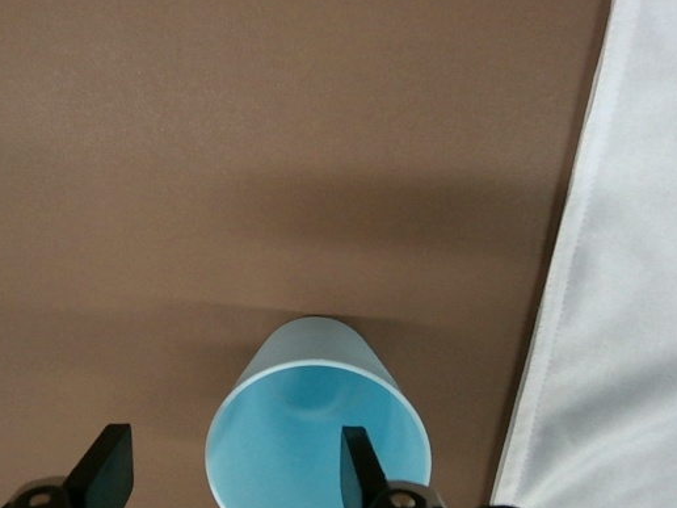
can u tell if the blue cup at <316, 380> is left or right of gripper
Right.
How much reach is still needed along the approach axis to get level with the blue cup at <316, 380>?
9.2 centimeters.
